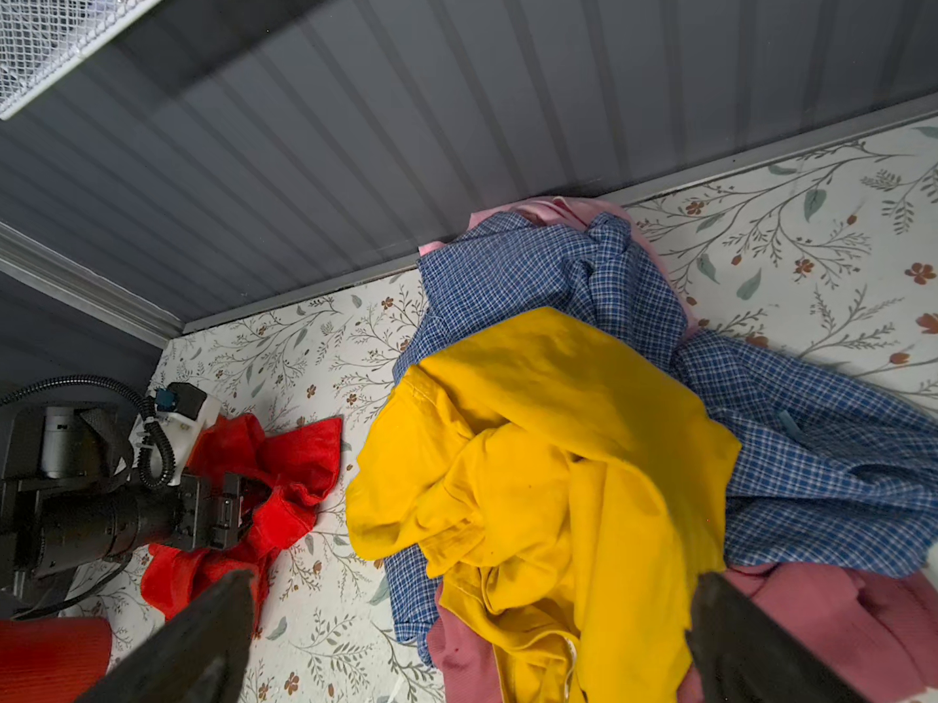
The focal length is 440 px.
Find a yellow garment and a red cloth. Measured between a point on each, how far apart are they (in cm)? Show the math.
Yellow garment: at (541, 459), depth ≈ 26.3 cm
Red cloth: at (292, 461), depth ≈ 52.0 cm
Offset across the image ≈ 26.1 cm
Depth offset = 52.0 - 26.3 = 25.7 cm
Straight-line distance = sqrt(offset across the image^2 + depth offset^2) = sqrt(26.1^2 + 25.7^2) = 36.6 cm
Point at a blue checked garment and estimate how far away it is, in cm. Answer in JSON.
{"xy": [851, 478], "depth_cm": 24.5}
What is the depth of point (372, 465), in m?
0.367
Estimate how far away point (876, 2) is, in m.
0.341
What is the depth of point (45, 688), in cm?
47.9
